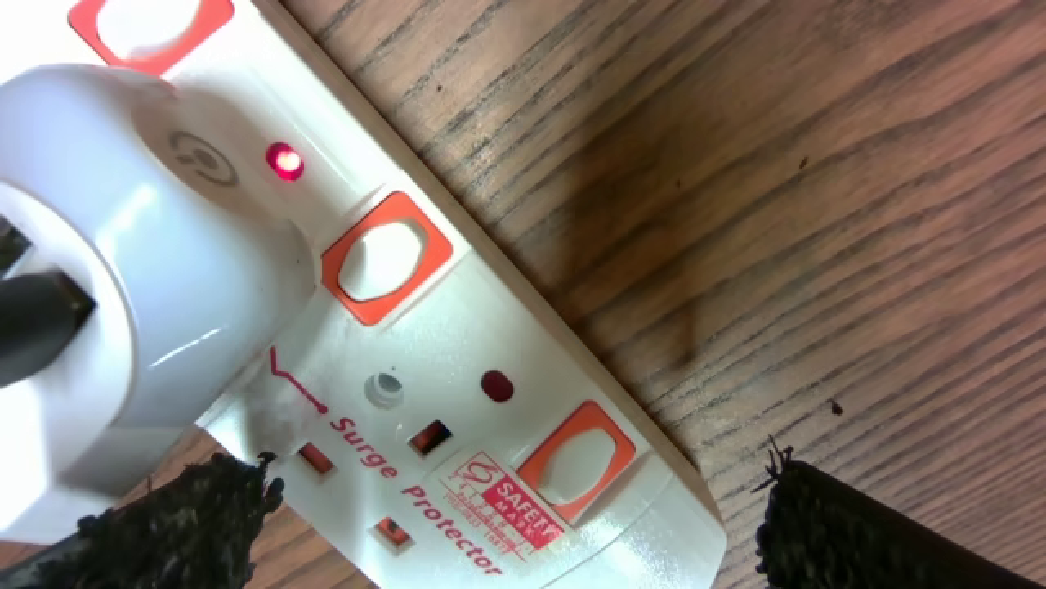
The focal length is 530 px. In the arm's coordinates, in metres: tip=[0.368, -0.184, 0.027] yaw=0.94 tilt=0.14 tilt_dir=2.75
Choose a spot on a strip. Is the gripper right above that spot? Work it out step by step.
Strip: pixel (489, 408)
Where the gripper would land: (519, 458)
Error right in the picture ≈ -0.006 m
Error up in the picture ≈ 0.009 m
Picture right, in the arm's axes = (cos(yaw), sin(yaw)) = (cos(0.94), sin(0.94)) = (0.590, 0.808)
Picture up, in the arm's axes = (-sin(yaw), cos(yaw)) = (-0.808, 0.590)
Move = error right · picture right + error up · picture up = -0.006 · (0.590, 0.808) + 0.009 · (-0.808, 0.590) = (-0.011, 0.000) m
Goal = tip + move = (0.368, -0.184) + (-0.011, 0.000) = (0.357, -0.184) m
Length of the move = √((-0.011)² + 0.000²) = 0.011 m
Lined up (within 0.02 m)? 0.011 < 0.02, so yes
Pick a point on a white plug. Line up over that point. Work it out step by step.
White plug: pixel (133, 280)
Where the gripper would land: (519, 458)
Error right in the picture ≈ -0.043 m
Error up in the picture ≈ 0.044 m
Picture right, in the arm's axes = (cos(yaw), sin(yaw)) = (cos(0.94), sin(0.94)) = (0.590, 0.808)
Picture up, in the arm's axes = (-sin(yaw), cos(yaw)) = (-0.808, 0.590)
Move = error right · picture right + error up · picture up = -0.043 · (0.590, 0.808) + 0.044 · (-0.808, 0.590) = (-0.061, -0.009) m
Goal = tip + move = (0.368, -0.184) + (-0.061, -0.009) = (0.307, -0.193) m
Length of the move = √((-0.061)² + (-0.009)²) = 0.062 m
Lined up before moving (within 0.02 m)? 0.062 ≥ 0.02, so no
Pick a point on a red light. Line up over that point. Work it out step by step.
Red light: pixel (288, 161)
Where the gripper would land: (519, 458)
Error right in the picture ≈ -0.039 m
Error up in the picture ≈ 0.056 m
Picture right, in the arm's axes = (cos(yaw), sin(yaw)) = (cos(0.94), sin(0.94)) = (0.590, 0.808)
Picture up, in the arm's axes = (-sin(yaw), cos(yaw)) = (-0.808, 0.590)
Move = error right · picture right + error up · picture up = -0.039 · (0.590, 0.808) + 0.056 · (-0.808, 0.590) = (-0.068, 0.002) m
Goal = tip + move = (0.368, -0.184) + (-0.068, 0.002) = (0.300, -0.182) m
Length of the move = √((-0.068)² + 0.002²) = 0.068 m
Lined up before moving (within 0.02 m)? 0.068 ≥ 0.02, so no
